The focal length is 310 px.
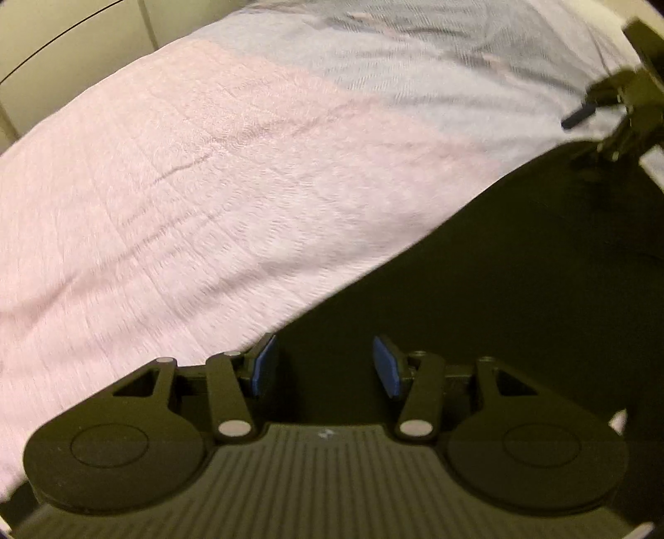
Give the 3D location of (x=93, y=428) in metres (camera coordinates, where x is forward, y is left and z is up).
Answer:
(0.049, 0.053, -0.036)

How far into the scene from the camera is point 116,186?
267 mm

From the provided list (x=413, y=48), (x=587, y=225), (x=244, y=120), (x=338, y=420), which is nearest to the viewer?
(x=338, y=420)

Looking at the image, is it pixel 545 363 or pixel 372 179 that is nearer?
pixel 545 363

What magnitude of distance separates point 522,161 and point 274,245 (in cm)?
26.1

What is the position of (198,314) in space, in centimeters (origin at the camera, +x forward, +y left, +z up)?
(19.7, 8.6, -3.1)

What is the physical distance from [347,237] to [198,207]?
127mm

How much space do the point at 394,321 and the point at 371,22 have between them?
0.59 meters

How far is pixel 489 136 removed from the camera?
277mm

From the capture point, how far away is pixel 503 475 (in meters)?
0.04

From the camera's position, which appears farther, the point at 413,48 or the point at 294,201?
the point at 413,48

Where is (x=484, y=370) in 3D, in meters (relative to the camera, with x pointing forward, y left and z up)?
(0.082, -0.048, -0.031)

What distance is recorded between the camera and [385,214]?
230 millimetres

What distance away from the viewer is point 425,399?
0.233 feet

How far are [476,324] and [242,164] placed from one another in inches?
9.09

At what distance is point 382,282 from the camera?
18.9cm

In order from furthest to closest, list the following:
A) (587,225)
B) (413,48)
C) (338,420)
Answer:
(413,48) > (587,225) > (338,420)

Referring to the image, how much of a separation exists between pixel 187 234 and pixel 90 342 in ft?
0.40

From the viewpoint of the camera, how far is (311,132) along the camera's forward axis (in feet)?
0.93

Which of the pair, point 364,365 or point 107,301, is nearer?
point 364,365

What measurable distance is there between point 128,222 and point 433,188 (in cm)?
27.1

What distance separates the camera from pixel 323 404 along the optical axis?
150mm

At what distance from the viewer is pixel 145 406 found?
0.06 m
